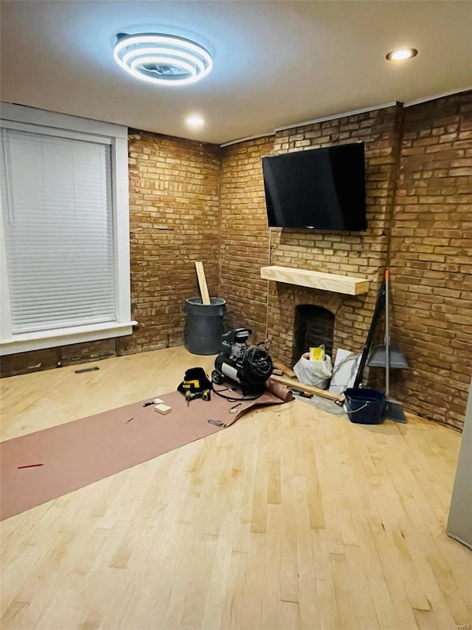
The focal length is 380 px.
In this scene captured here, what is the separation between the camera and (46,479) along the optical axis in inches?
97.2

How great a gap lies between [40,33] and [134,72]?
55 cm

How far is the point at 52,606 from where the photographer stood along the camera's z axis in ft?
5.42

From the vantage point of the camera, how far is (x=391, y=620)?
1643 millimetres

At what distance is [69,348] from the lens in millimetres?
4449

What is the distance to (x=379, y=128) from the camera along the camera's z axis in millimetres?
3434

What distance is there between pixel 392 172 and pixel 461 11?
1.61m

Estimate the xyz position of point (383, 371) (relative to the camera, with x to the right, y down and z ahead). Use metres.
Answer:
(1.44, 0.55, 3.73)

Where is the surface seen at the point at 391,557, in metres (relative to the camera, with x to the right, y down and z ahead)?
(0.81, 1.25, 1.97)

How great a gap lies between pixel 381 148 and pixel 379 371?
2.08 m

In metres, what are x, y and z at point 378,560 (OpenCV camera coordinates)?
(0.73, 1.25, 1.94)

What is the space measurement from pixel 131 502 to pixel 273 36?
2.84 metres

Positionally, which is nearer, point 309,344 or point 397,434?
point 397,434

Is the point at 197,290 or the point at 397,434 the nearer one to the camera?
the point at 397,434

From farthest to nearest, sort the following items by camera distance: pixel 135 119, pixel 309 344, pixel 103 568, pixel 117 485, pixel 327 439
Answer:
1. pixel 309 344
2. pixel 135 119
3. pixel 327 439
4. pixel 117 485
5. pixel 103 568

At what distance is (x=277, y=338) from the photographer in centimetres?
475

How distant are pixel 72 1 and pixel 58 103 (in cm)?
197

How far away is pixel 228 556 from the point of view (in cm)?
194

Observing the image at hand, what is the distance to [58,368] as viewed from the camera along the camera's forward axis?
14.3ft

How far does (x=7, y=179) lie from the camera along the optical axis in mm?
3832

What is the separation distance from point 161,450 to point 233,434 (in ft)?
1.96

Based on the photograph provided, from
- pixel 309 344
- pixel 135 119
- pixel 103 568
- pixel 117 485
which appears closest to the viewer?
pixel 103 568

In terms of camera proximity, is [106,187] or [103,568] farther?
[106,187]
